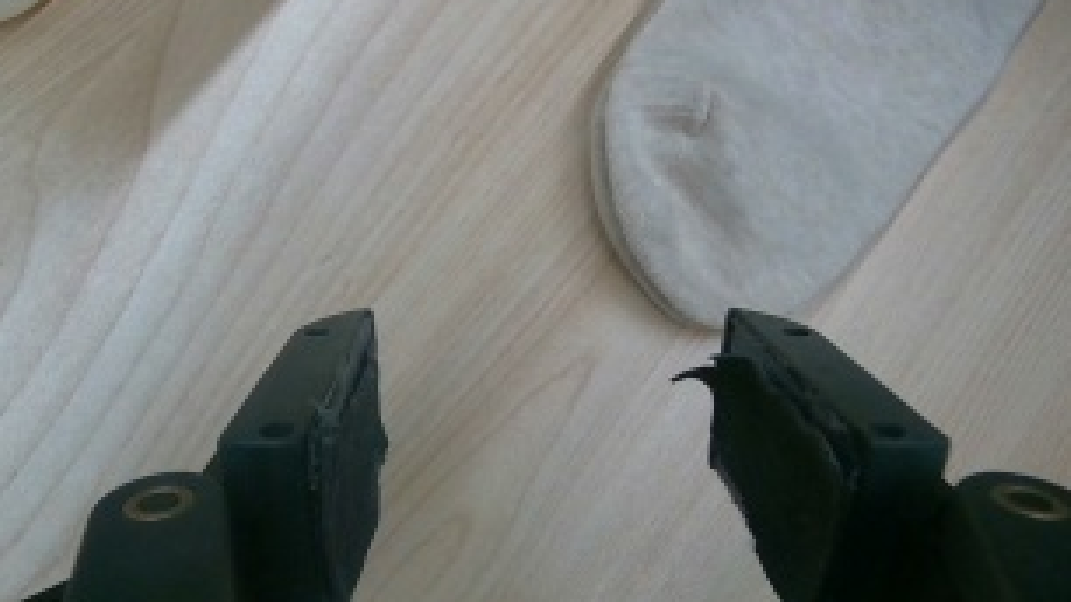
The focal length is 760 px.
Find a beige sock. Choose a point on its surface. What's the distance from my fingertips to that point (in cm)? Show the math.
Where the fingertips would meet: pixel (565, 395), depth ≈ 11.2 cm
Beige sock: pixel (803, 75), depth ≈ 19.9 cm
Forward = object depth − fingertip depth = 19.9 − 11.2 = 8.7 cm
Right of the fingertips ≈ 7.1 cm
Down from the fingertips ≈ -8.3 cm
Straight-line distance = √(forward² + right² + down²) = √(8.7² + 7.1² + (-8.3)²) = 14.0 cm
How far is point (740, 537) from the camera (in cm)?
18.6
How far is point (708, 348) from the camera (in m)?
0.19
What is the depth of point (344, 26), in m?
0.19
